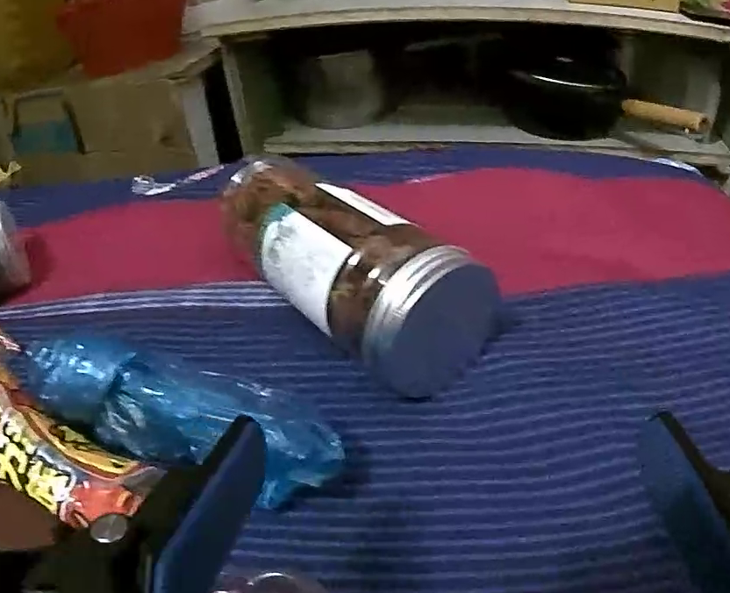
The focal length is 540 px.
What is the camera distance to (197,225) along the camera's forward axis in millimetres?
323

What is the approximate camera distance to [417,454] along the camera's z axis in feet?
0.62

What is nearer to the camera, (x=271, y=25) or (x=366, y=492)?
(x=366, y=492)

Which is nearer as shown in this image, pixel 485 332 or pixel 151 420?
pixel 151 420

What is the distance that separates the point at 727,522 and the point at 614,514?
0.322 feet

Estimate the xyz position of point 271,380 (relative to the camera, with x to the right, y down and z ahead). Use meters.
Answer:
(-0.040, 0.036, 0.227)

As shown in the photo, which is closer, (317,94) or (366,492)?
(366,492)

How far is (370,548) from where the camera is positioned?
163 millimetres

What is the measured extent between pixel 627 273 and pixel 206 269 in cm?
22.2

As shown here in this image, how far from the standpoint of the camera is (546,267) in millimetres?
250

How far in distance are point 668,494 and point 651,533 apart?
74 mm

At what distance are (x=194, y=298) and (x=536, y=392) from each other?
0.18m

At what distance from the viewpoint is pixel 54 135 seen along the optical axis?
0.66m

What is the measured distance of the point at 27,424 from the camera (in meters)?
0.17

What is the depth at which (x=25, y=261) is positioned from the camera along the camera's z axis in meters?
0.31

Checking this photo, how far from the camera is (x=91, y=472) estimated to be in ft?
0.55

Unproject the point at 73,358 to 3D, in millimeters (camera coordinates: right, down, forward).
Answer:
(-111, 24, 182)

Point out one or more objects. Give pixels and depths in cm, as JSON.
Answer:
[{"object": "blue wrapper", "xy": [166, 396], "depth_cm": 17.4}]
